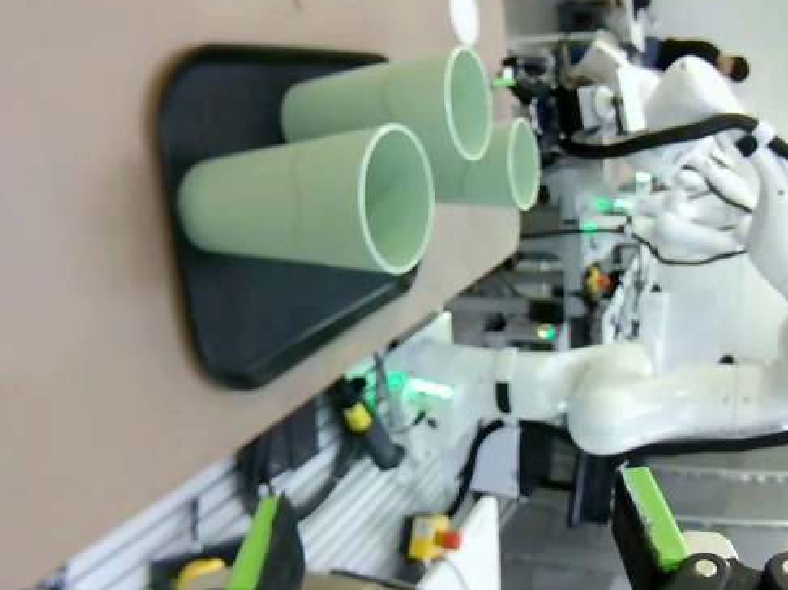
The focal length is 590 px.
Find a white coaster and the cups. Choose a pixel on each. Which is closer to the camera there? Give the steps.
White coaster: pixel (462, 8), depth ~ 79.2 cm
Cups: pixel (310, 195), depth ~ 31.9 cm
Compare the depths: 31.9 < 79.2
Answer: cups
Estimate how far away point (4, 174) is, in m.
0.267
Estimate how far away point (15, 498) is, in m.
0.273
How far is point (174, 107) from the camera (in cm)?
37.4
